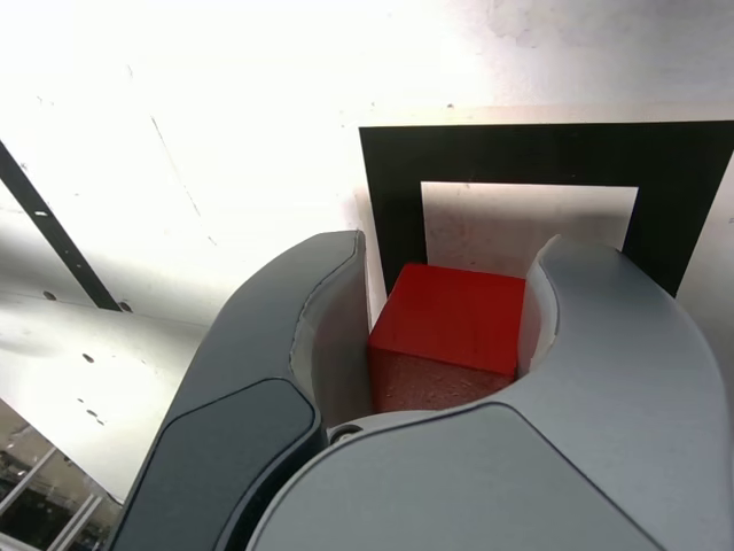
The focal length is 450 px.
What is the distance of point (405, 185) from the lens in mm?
146

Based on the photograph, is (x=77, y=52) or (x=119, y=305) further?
(x=119, y=305)

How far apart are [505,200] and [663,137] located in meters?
0.04

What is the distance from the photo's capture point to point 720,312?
0.457 ft

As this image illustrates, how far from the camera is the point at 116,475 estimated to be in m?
0.55

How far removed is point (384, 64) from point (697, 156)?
84mm

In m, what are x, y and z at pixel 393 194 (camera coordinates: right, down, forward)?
(0.010, -0.027, 0.150)

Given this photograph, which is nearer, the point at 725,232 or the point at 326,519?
the point at 326,519

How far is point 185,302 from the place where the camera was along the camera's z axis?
0.23m

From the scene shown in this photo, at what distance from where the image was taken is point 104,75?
155 mm

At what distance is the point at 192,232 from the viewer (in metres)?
0.20

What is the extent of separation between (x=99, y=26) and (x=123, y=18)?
11mm

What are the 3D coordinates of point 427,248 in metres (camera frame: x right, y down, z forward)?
(0.023, -0.010, 0.160)

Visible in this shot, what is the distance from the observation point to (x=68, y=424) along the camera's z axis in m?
0.46

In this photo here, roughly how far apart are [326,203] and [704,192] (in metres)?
0.11

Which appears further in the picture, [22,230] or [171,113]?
[22,230]

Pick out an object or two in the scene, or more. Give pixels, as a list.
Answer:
- red cube (450, 335)

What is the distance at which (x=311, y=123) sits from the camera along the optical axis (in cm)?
14.2
